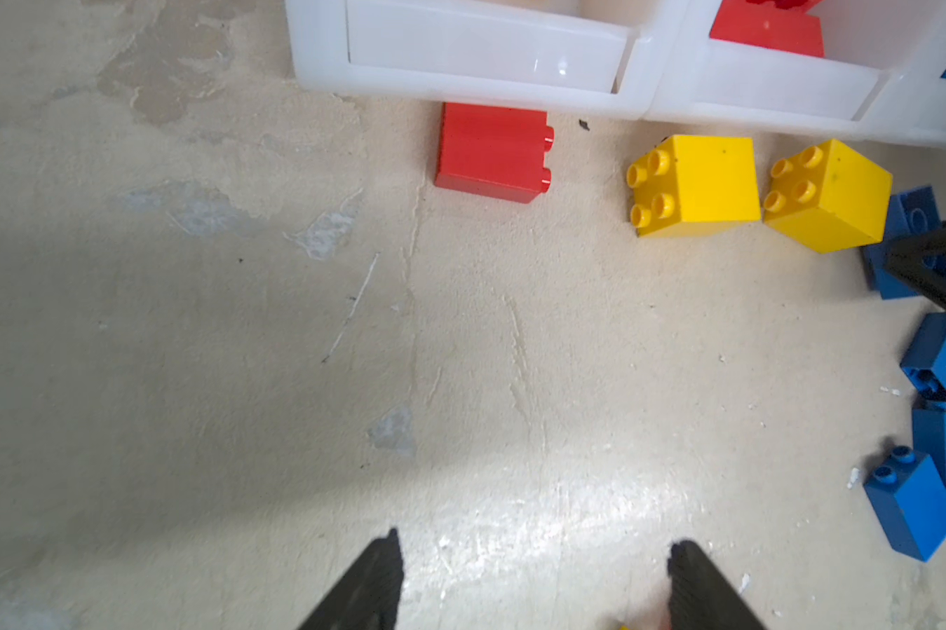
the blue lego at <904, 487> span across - 35 millimeters
